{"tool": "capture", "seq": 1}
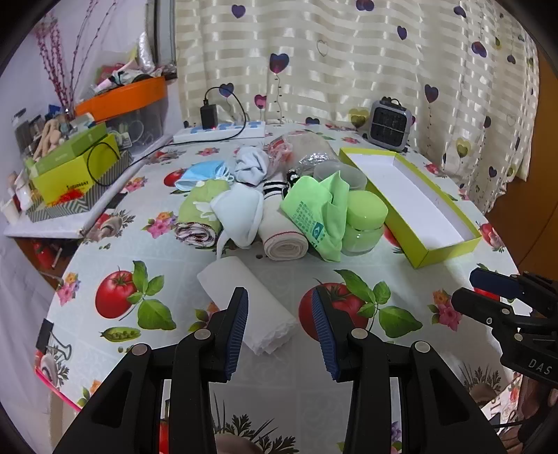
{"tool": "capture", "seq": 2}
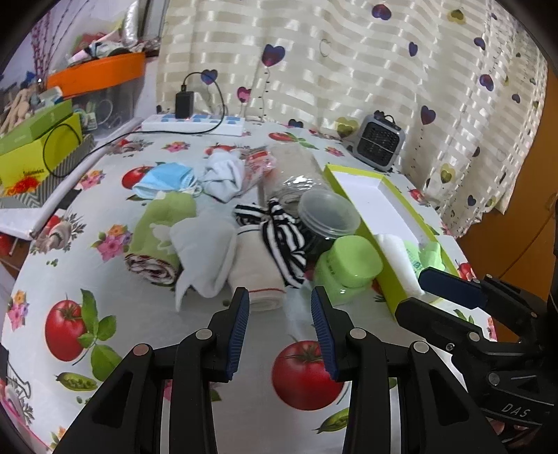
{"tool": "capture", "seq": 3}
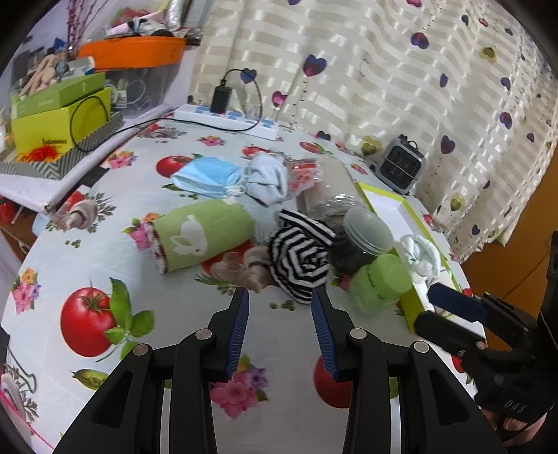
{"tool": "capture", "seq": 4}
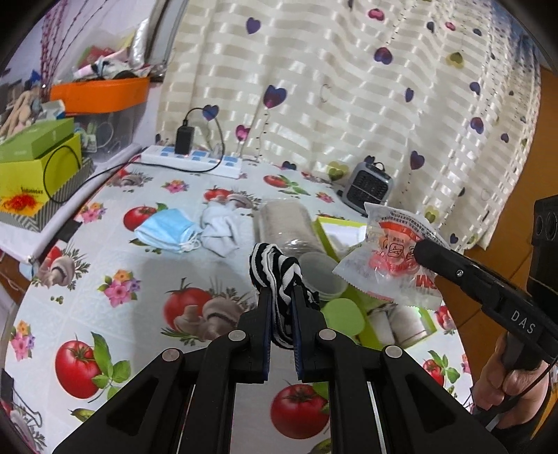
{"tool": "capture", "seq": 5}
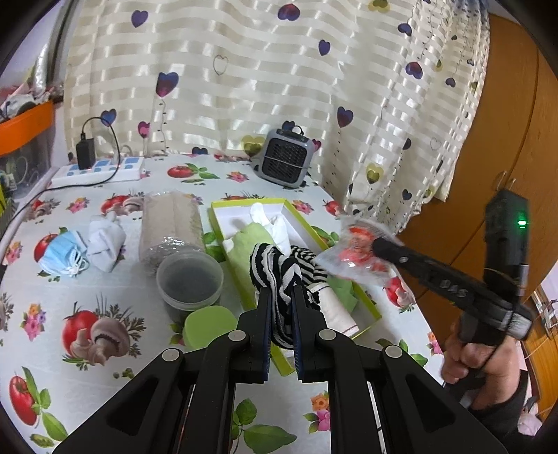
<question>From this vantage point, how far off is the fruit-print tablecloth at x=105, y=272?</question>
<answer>About 22 cm.</answer>
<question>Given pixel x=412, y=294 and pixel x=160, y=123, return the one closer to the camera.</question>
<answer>Pixel x=412, y=294 is nearer.</answer>
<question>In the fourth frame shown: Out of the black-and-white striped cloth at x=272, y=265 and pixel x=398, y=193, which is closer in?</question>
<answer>The closer one is the black-and-white striped cloth at x=272, y=265.</answer>
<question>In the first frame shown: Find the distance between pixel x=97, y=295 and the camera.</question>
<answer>The depth is 19 cm.</answer>
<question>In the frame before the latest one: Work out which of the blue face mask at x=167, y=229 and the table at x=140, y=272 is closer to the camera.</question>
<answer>It looks like the table is nearer.</answer>
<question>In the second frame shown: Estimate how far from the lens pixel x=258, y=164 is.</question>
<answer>Approximately 26 cm.</answer>
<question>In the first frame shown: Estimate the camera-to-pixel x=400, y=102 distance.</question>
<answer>It's about 53 cm away.</answer>
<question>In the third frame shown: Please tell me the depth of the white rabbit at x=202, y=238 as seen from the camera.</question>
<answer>Roughly 20 cm from the viewpoint.</answer>
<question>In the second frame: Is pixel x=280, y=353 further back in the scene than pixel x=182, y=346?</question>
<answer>Yes.</answer>
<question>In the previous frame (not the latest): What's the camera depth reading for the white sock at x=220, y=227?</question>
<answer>Roughly 29 cm from the viewpoint.</answer>
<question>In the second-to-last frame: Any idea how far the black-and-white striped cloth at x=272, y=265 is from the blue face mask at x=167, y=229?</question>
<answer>Straight line: 21 cm.</answer>
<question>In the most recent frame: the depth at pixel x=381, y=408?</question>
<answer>It's roughly 5 cm from the lens.</answer>
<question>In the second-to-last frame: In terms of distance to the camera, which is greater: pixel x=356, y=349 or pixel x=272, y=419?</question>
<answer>The more distant is pixel x=272, y=419.</answer>
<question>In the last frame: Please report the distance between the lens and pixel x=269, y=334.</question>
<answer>Roughly 8 cm from the viewpoint.</answer>
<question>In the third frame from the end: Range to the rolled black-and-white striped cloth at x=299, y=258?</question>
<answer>The camera is 21 cm from the rolled black-and-white striped cloth at x=299, y=258.</answer>
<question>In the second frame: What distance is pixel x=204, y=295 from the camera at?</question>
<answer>Maybe 16 cm.</answer>
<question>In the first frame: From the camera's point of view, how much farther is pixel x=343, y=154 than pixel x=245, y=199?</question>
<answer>It's 15 cm farther away.</answer>
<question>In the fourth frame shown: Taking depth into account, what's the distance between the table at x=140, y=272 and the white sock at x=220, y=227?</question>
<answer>Estimated: 13 cm.</answer>
